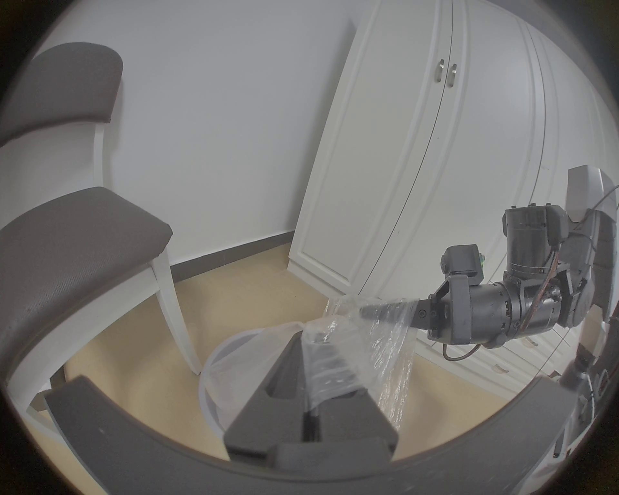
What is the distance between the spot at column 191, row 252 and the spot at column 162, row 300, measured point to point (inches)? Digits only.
19.2

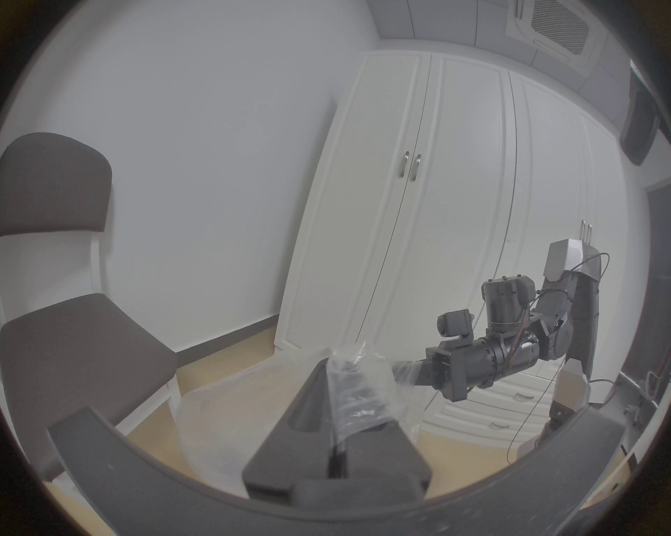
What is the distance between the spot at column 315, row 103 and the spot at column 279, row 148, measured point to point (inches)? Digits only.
15.7

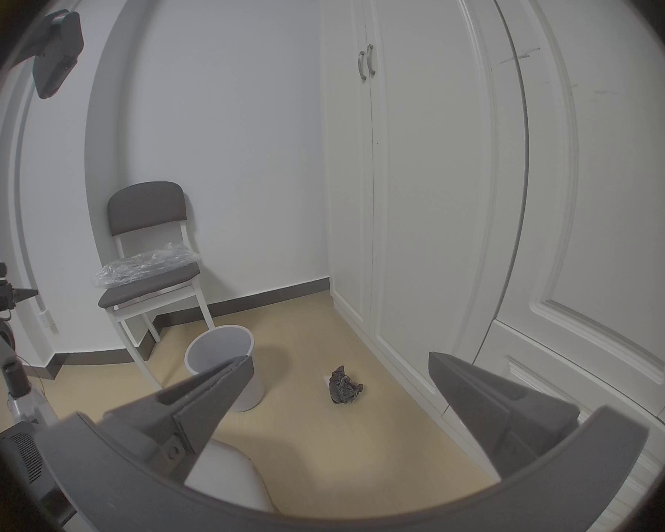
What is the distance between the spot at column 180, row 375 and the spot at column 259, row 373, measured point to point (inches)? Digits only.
14.8

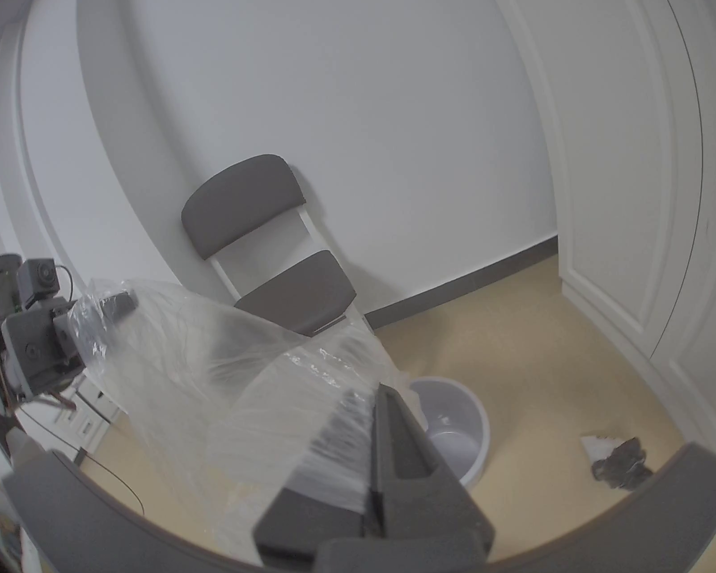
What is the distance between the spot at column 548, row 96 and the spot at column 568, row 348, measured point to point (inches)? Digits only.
25.9

